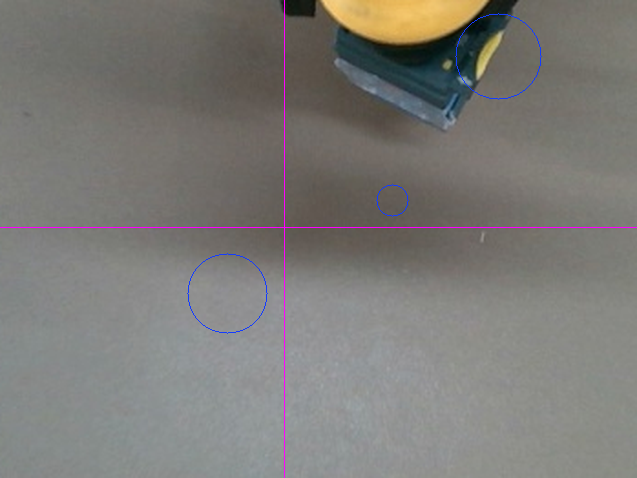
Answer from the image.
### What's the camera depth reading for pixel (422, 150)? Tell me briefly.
10.2 in.

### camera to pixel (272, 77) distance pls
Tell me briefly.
Around 10.3 in.

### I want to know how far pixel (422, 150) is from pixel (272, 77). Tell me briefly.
Approximately 2.4 in.

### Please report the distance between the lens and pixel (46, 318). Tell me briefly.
That's 9.9 in.

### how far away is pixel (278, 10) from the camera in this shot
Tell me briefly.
Estimated at 10.4 in.

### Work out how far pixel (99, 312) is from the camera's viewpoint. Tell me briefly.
Pixel (99, 312) sits about 9.9 in away.

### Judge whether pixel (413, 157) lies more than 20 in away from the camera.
No.

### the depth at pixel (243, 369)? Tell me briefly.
Pixel (243, 369) sits about 9.8 in away.

